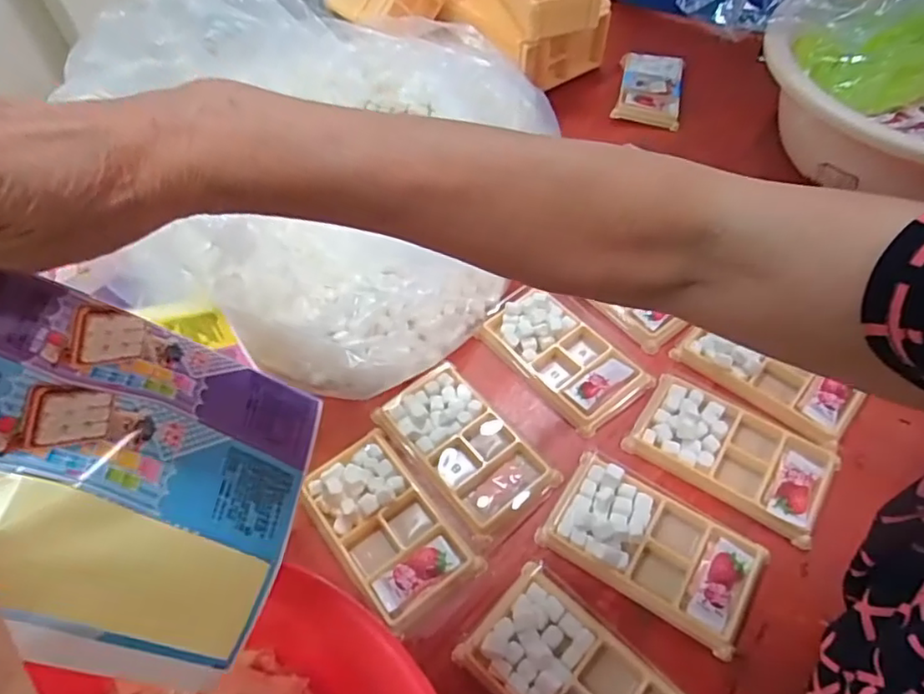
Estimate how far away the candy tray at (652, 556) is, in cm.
41.3
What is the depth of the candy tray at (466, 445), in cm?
46.3
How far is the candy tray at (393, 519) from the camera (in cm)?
43.1
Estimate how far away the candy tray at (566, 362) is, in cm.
50.8
